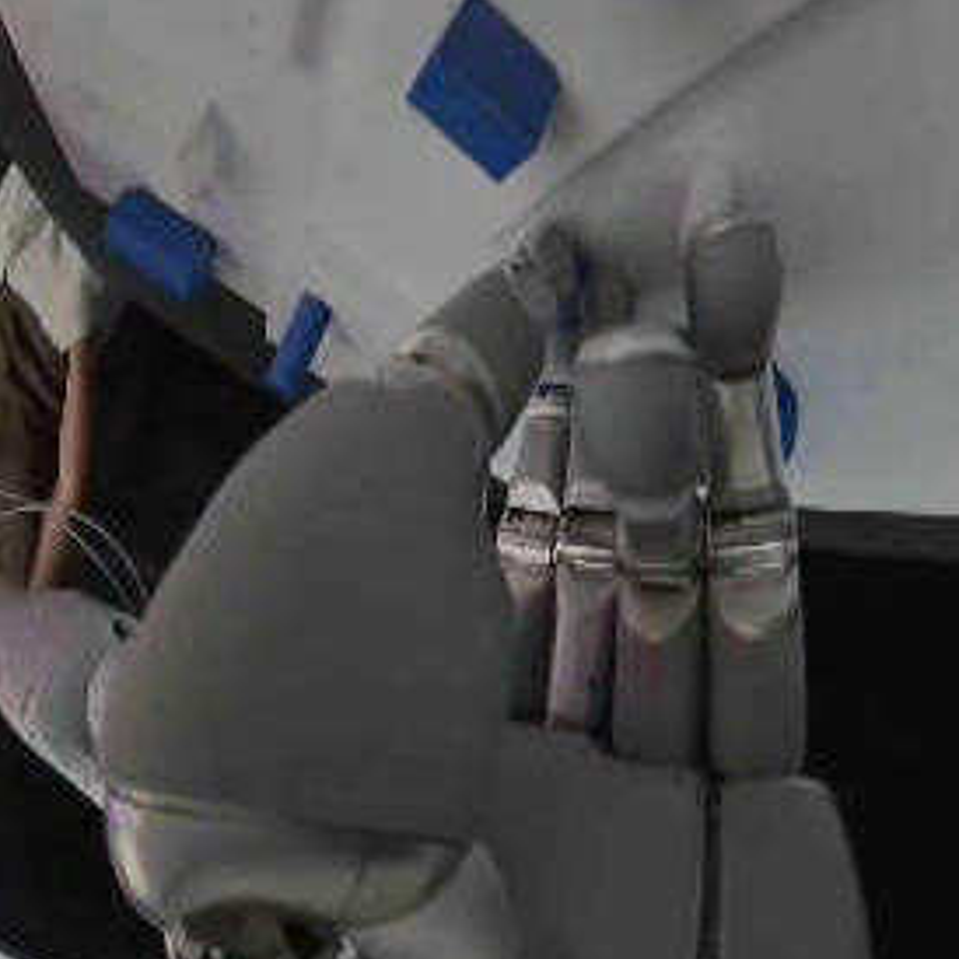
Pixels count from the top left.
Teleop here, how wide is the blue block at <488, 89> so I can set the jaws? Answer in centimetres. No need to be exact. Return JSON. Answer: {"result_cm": 2}
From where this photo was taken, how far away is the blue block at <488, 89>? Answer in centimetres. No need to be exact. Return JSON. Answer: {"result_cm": 6}
